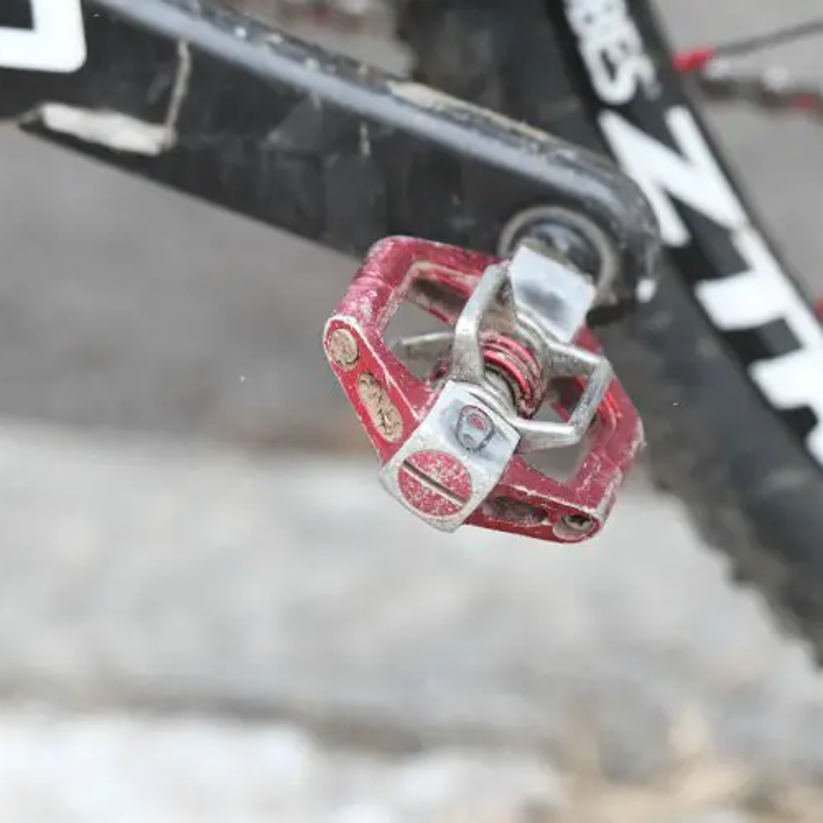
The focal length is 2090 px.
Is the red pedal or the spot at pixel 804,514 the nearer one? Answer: red pedal
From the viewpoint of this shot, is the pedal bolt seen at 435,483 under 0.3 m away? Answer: no
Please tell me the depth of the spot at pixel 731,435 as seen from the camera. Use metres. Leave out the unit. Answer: 0.565
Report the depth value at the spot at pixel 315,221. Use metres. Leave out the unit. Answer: 0.499
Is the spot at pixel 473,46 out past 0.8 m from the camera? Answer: no
